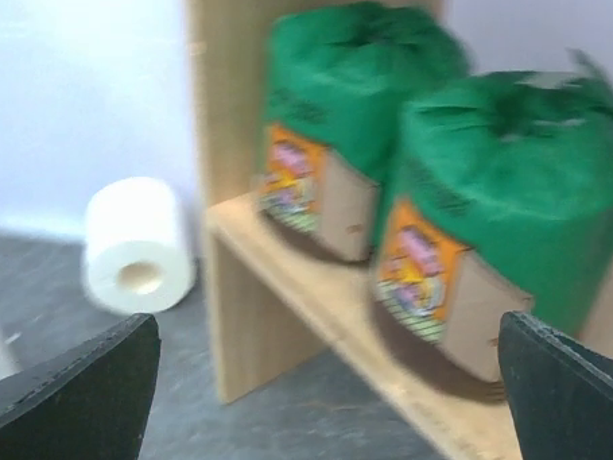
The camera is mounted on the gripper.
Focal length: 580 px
From the camera's view, does the white roll @ <136, 255> sit to the right or to the left of the green roll @ <367, 53>? -> left
i need to know: does the white roll @ <136, 255> go farther from the camera or closer to the camera when it's moved to the green roll @ <367, 53>? -> closer
in the photo, does the green roll @ <367, 53> have to go down or up to get to the white roll @ <136, 255>? -> down
